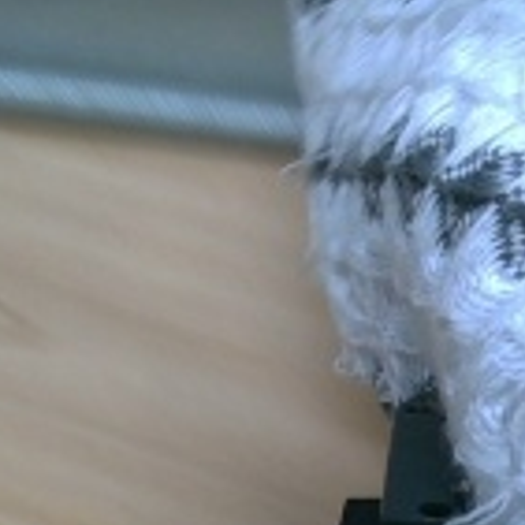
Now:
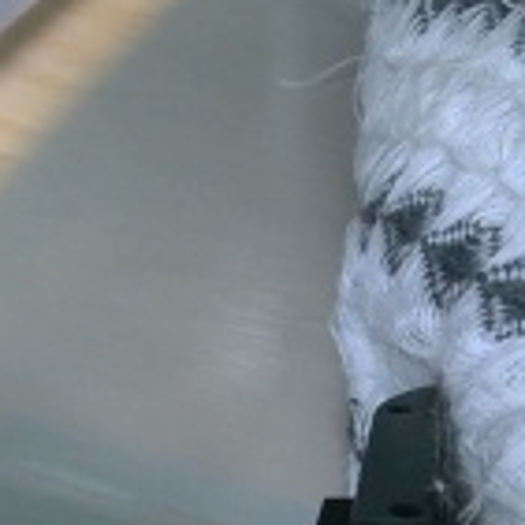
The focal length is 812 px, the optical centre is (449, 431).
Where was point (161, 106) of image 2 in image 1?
out of view
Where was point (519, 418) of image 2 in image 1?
moved
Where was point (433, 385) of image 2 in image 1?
moved
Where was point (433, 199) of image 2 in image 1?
moved
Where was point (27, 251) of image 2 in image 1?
out of view
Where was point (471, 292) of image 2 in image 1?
moved
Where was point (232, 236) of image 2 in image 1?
out of view
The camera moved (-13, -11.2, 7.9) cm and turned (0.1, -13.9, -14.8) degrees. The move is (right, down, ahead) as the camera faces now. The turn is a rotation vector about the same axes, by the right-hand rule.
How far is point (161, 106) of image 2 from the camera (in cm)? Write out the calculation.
Same point in image 1: out of view, so can't triangulate
Depth by eye ≈ 17.1 cm
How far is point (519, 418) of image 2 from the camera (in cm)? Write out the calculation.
Same point in image 1: it moved, so can't triangulate
Depth by eye ≈ 8.7 cm
